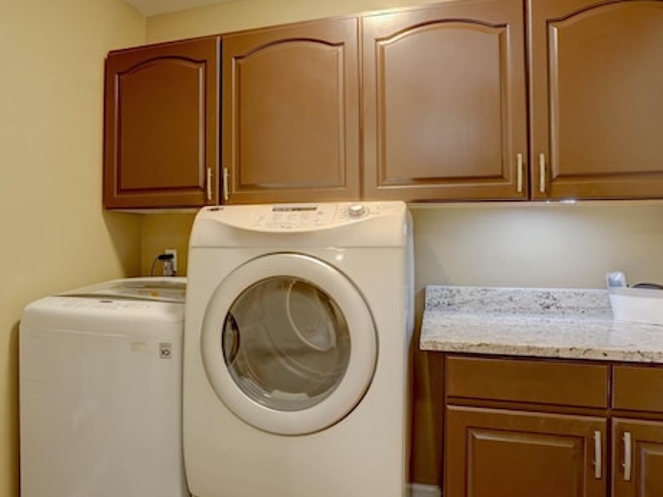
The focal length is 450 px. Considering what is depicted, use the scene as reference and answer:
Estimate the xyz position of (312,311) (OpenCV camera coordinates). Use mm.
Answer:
(-68, 209, 1487)

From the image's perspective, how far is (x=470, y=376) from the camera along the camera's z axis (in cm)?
144

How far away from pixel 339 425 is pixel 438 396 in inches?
34.0

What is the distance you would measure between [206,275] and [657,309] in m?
1.59

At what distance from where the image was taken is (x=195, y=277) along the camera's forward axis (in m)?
1.50

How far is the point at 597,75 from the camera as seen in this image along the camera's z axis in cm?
163

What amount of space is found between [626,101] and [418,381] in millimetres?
1360

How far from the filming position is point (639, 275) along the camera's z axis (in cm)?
196

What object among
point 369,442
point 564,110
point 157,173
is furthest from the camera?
point 157,173

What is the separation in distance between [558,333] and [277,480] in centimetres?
104

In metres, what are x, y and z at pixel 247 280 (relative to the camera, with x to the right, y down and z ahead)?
(-0.28, 0.10, 1.46)

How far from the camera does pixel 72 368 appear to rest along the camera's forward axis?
4.92ft

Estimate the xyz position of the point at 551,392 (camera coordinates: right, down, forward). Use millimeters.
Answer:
(640, 423, 1390)

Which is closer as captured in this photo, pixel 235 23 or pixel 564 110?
pixel 564 110

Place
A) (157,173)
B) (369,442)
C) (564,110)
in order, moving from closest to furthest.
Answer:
(369,442) → (564,110) → (157,173)

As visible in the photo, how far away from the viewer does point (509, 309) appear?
2.00 metres

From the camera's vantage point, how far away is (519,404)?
4.62 feet

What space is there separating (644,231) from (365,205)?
125 centimetres

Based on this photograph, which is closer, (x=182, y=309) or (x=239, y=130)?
(x=182, y=309)

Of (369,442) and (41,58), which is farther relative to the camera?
(41,58)

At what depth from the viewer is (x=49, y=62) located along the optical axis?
1722mm

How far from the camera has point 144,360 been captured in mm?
1471

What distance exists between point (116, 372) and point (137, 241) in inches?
41.1
